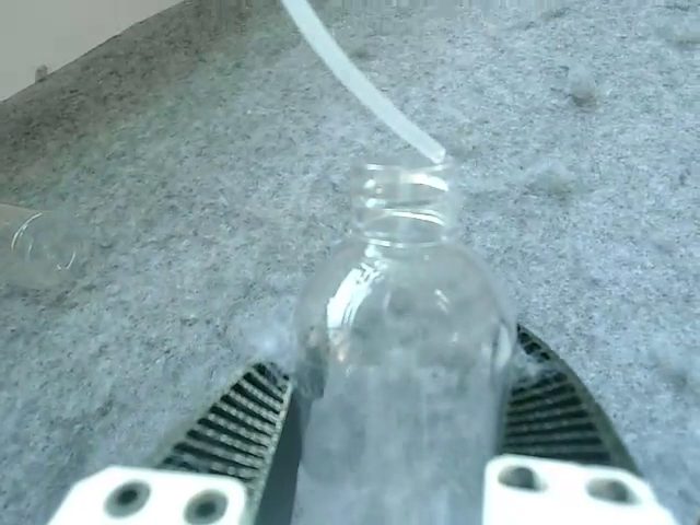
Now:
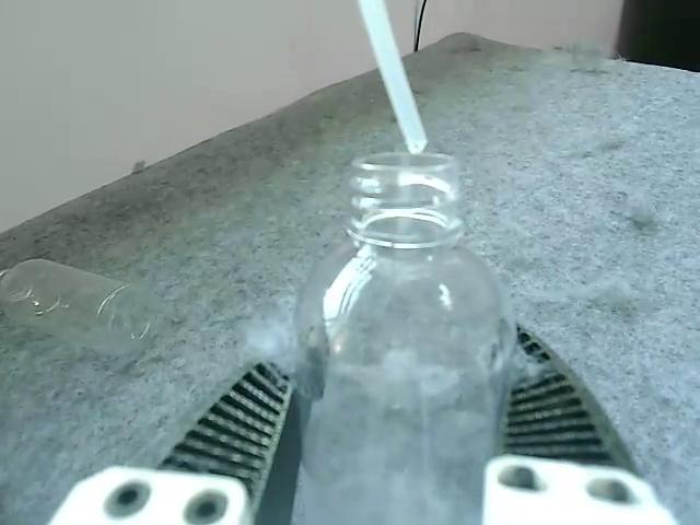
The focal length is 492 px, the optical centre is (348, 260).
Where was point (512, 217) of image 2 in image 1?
[451, 102]
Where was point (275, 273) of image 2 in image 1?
[205, 185]
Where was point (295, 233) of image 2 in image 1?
[224, 138]
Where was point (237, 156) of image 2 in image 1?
[152, 53]
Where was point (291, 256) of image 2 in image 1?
[221, 164]
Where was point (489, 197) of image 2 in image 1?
[427, 81]
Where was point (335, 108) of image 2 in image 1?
out of view
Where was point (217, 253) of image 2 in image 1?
[141, 167]
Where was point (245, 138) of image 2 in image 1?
[159, 30]
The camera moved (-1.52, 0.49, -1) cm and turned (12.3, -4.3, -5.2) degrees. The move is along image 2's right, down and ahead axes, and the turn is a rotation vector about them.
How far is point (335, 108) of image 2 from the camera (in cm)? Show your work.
Same point in image 1: out of view, so can't triangulate
Estimated depth ≈ 54.9 cm
